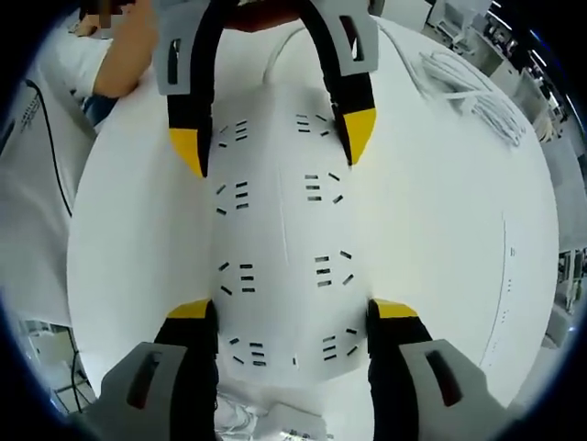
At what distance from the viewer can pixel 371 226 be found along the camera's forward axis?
12.9 centimetres

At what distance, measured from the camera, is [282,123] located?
12.0 cm

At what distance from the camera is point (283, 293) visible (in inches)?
3.70

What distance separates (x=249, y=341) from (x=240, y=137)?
12.7 centimetres

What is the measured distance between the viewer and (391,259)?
0.124 m

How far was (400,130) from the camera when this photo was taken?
0.472ft

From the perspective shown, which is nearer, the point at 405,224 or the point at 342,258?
the point at 342,258

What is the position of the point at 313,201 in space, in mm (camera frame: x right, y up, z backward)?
(11, 10, -109)

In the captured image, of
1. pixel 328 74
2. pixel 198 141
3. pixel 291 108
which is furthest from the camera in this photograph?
pixel 291 108

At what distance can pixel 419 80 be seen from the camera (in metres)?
0.160

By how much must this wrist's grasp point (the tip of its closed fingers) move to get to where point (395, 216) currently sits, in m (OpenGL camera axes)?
(0.065, 0.058, -0.002)

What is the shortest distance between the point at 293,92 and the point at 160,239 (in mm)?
157

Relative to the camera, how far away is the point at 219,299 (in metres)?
0.099

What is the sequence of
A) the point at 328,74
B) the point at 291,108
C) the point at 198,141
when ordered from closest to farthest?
the point at 328,74
the point at 198,141
the point at 291,108

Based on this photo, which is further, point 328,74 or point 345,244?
point 345,244

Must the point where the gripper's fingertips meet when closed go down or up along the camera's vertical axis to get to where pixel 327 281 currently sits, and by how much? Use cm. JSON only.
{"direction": "up", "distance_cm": 2.2}

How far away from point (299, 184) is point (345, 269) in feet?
0.181

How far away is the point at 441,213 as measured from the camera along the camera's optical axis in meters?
0.130

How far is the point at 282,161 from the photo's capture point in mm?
112

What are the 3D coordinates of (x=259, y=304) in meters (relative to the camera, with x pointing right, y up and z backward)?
(-0.018, -0.044, -0.093)

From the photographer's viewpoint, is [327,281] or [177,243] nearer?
[327,281]

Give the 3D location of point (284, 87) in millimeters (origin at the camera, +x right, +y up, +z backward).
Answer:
(-7, 105, -129)

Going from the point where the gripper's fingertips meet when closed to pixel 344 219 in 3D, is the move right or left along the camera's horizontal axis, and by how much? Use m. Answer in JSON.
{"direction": "right", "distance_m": 0.019}

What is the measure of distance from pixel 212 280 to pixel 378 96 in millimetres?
212

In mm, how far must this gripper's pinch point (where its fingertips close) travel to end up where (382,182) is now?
101

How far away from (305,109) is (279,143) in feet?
0.127

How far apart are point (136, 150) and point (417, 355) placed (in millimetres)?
264
